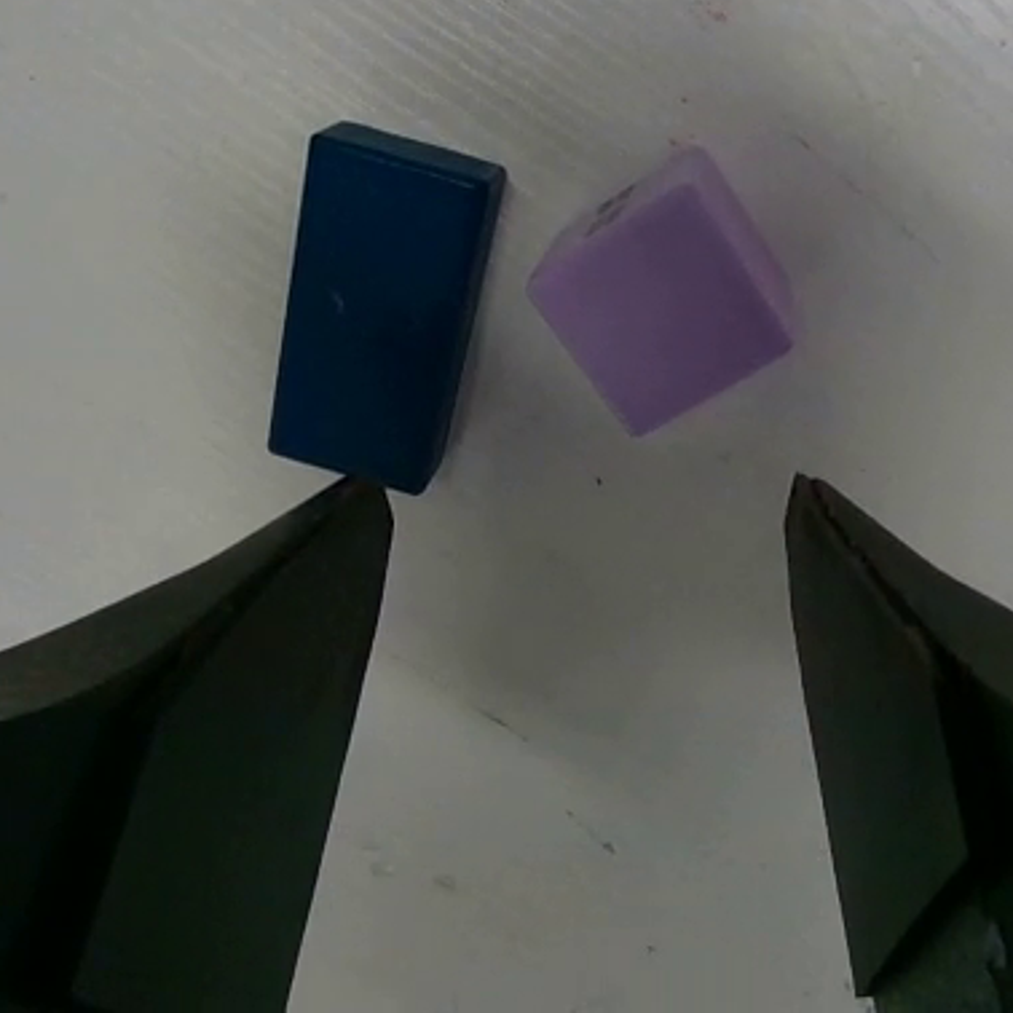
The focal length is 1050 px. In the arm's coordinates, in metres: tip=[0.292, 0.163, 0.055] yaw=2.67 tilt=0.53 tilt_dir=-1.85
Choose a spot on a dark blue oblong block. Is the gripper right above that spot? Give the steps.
Dark blue oblong block: at (389, 304)
Going straight down, the gripper lands at: (623, 387)
Gap right in the image ≈ -0.038 m
Gap up in the image ≈ 0.019 m
Image right, in the arm's axes = (cos(yaw), sin(yaw)) = (cos(2.67), sin(2.67)) = (-0.891, 0.454)
Image up, in the arm's axes = (-sin(yaw), cos(yaw)) = (-0.454, -0.891)
Move = gap right · image right + gap up · image up = -0.038 · (-0.891, 0.454) + 0.019 · (-0.454, -0.891) = (0.025, -0.034) m
New position = tip + move = (0.292, 0.163) + (0.025, -0.034) = (0.317, 0.129) m
Length of the move = √(0.025² + (-0.034)²) = 0.042 m
Lined up (within 0.02 m)? 0.042 ≥ 0.02, so no
